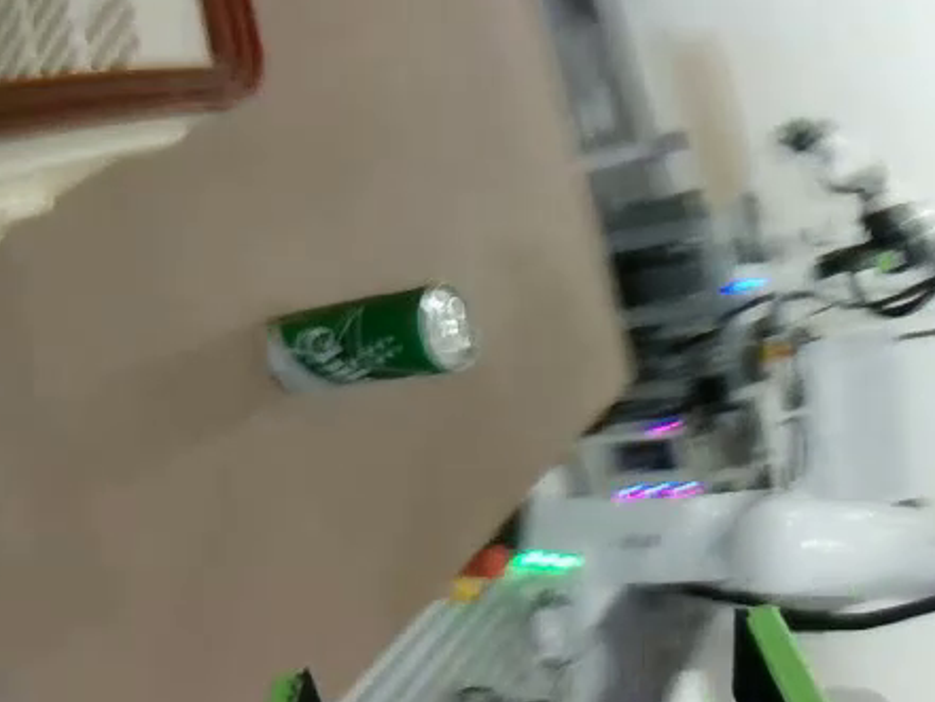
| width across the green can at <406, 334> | 2.0 in. |
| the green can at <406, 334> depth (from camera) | 16.7 in. |
